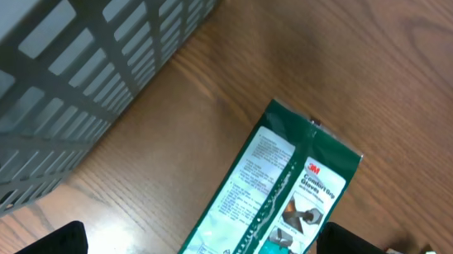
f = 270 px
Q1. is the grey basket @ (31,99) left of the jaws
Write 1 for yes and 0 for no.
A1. 1

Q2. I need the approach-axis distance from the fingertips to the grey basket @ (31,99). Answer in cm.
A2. 5.0

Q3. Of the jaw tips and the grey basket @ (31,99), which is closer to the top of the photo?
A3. the grey basket @ (31,99)

